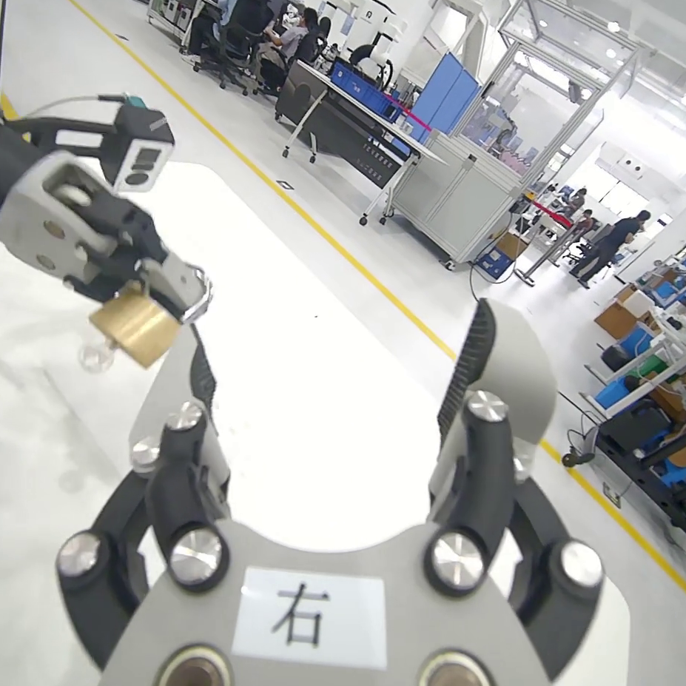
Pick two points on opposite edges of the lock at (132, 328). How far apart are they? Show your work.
Actual span ≈ 3.8 cm
Opposite edges: (115, 347), (156, 303)
Span in the image = √((156 - 115)² + (347 - 303)²) = 60 px
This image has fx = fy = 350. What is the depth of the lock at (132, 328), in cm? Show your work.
Depth = focal length · actual span / span in the image = 350 · 3.8 / 60 = 22.2 cm
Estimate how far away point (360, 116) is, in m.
3.130
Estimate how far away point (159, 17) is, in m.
4.693
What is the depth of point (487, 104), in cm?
289.7
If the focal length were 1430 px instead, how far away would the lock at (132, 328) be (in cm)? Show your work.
Depth = focal length · actual span / span in the image = 1430 · 3.8 / 60 = 90.6 cm
